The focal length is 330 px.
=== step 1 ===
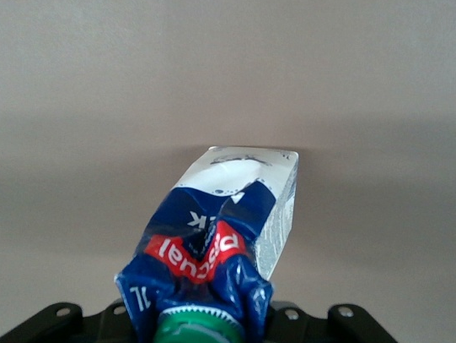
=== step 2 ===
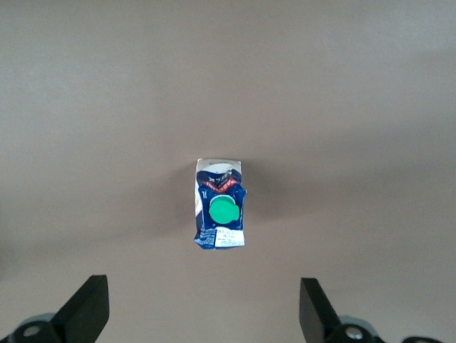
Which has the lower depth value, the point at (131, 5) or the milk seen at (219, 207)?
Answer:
milk seen at (219, 207)
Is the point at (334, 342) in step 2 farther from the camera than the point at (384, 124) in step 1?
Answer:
nope
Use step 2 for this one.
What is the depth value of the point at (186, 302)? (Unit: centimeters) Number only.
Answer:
63.0
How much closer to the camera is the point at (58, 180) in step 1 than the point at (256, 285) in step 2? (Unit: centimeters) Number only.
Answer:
28.6
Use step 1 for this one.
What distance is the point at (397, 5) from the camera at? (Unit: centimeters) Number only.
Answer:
26.0
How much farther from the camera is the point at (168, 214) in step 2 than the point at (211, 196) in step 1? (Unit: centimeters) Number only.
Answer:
43.8
